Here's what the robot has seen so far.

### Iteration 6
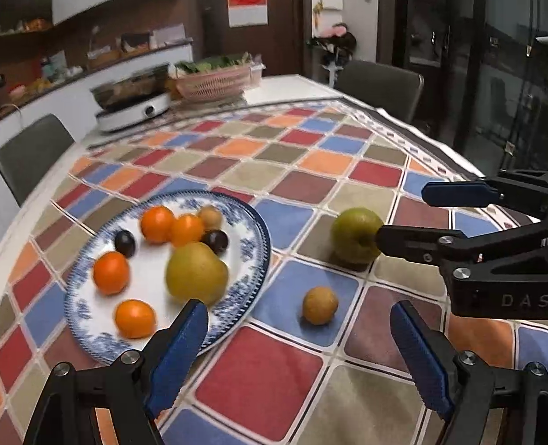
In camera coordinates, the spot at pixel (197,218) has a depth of 252 mm.
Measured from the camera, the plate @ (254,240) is 247 mm away.

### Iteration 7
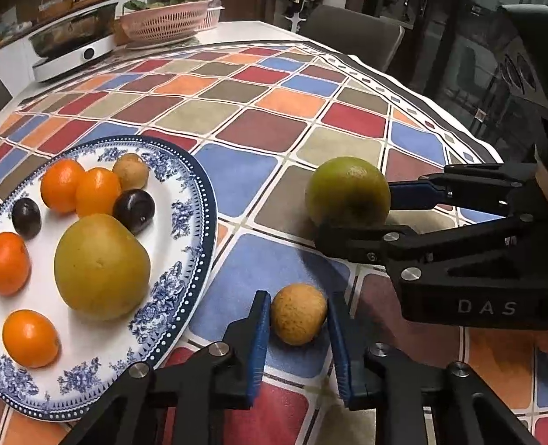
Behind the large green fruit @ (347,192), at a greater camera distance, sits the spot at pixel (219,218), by 34 mm.
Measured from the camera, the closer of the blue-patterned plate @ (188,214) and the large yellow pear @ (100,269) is the large yellow pear.
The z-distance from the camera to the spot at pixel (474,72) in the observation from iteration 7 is 848 mm.
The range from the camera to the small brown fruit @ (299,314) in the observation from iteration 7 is 107 mm.

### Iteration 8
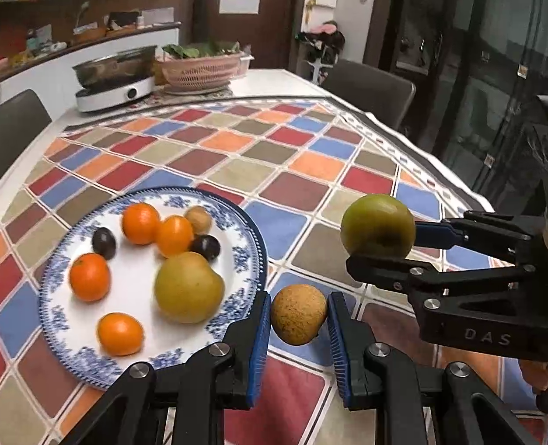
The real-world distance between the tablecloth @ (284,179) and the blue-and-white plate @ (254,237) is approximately 127 mm.
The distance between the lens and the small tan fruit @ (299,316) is 101 mm.
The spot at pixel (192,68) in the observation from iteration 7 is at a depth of 370 mm.
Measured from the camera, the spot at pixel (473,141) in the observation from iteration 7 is 291 mm away.
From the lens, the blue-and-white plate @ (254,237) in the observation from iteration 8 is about 238 mm away.
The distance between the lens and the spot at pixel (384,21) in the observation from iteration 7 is 484 mm.
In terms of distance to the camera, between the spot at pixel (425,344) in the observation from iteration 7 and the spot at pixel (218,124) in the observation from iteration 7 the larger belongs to the spot at pixel (218,124) in the observation from iteration 7.
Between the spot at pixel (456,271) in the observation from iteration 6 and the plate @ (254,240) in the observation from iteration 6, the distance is 184 mm.
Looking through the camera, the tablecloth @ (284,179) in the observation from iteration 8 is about 341 mm away.
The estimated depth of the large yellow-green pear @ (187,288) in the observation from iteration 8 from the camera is 160 mm.
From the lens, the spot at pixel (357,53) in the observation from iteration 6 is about 1755 mm away.
